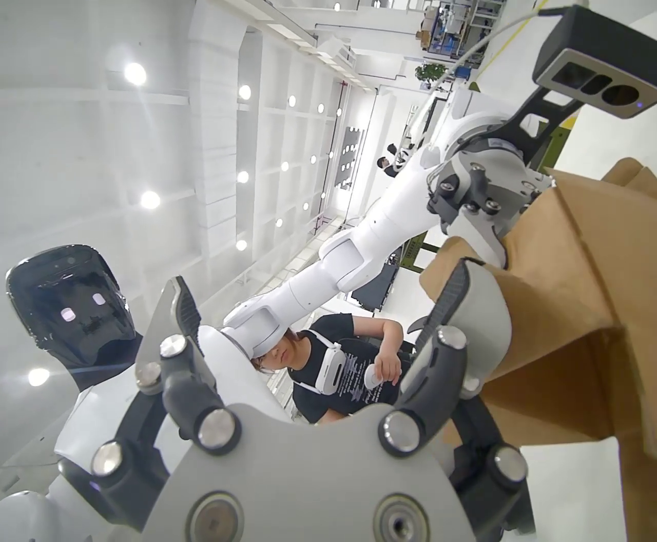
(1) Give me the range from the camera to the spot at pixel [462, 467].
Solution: Somewhere near 69 millimetres.
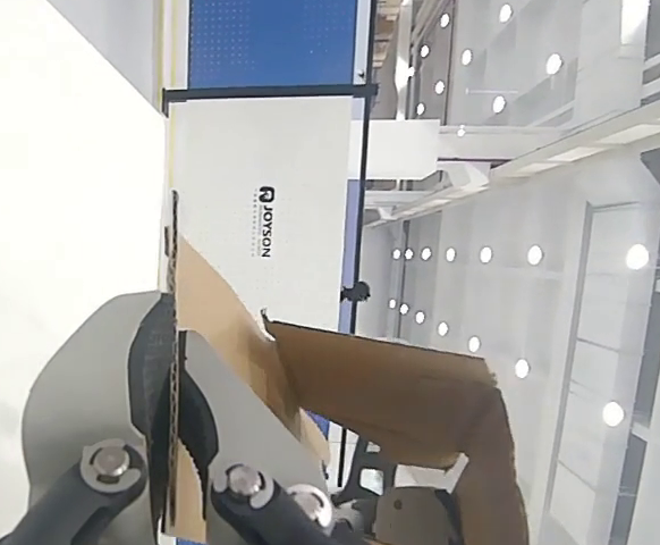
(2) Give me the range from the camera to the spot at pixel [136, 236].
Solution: Somewhere near 613 millimetres.
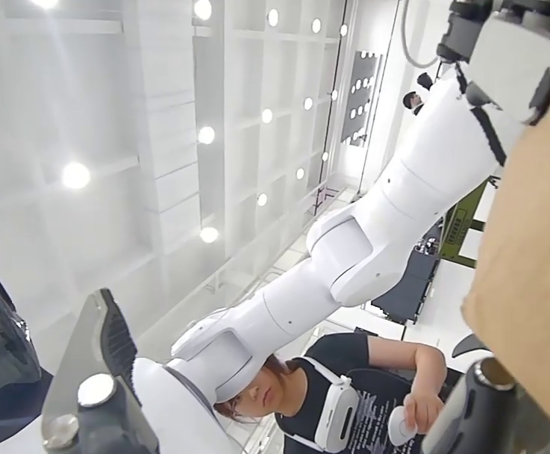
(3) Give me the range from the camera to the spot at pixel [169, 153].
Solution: Somewhere near 4612 millimetres.
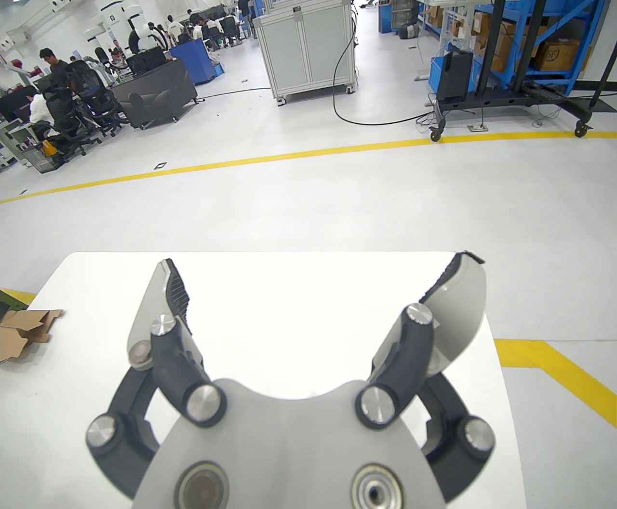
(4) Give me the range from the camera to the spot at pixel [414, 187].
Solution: Somewhere near 1431 millimetres.
